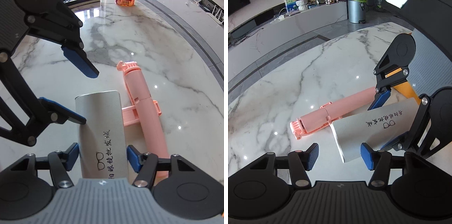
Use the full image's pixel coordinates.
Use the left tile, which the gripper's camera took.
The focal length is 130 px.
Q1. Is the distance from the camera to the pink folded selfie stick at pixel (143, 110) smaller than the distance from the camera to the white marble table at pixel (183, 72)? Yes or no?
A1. Yes.

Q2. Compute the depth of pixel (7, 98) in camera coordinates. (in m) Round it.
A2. Close to 0.19 metres.

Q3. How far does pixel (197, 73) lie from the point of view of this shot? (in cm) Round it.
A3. Looks like 25 centimetres.

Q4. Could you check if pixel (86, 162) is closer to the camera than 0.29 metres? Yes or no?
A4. Yes.

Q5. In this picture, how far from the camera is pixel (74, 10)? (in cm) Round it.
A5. Around 30 centimetres.

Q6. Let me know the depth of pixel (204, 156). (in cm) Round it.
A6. Depth: 19 centimetres.

